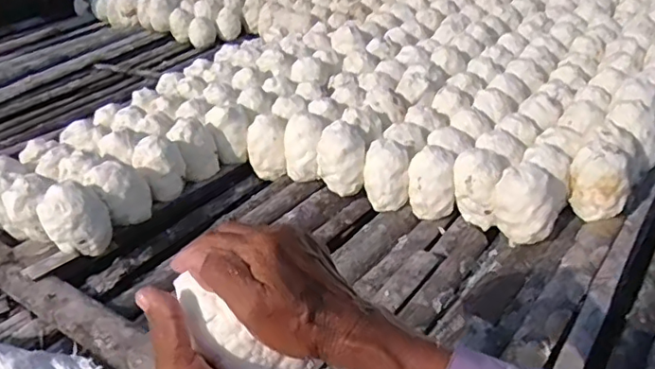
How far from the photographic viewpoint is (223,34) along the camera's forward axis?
1.523 meters

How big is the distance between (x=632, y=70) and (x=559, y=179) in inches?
14.10

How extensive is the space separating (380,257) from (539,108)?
38.2 cm

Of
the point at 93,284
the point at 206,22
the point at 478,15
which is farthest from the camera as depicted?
the point at 206,22

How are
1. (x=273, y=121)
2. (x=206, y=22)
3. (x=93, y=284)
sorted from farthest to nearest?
(x=206, y=22)
(x=273, y=121)
(x=93, y=284)

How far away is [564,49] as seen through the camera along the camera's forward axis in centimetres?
116.7

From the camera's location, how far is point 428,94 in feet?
3.409

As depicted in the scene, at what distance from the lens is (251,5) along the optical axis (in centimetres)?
153.9

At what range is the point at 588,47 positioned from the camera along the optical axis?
1.131 metres

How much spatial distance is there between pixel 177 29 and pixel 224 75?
46.4 cm

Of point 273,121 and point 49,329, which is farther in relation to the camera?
point 273,121

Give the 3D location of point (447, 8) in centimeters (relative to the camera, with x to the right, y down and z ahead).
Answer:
(29.0, -42.8, 136.7)

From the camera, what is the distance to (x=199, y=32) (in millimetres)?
1507

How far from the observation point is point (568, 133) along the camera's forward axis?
890 millimetres

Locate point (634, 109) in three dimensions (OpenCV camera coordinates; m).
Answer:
(0.471, -0.116, 0.866)

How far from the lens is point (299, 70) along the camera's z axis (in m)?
1.137

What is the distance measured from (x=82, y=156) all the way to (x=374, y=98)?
49.2 cm

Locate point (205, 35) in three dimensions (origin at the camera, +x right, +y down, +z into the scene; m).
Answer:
(-0.326, -0.399, 1.511)

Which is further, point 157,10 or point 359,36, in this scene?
point 157,10

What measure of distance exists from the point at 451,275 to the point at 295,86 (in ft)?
1.693

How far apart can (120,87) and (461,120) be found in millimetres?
836

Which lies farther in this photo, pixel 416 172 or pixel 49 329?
pixel 416 172

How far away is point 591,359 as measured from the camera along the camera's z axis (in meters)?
0.620
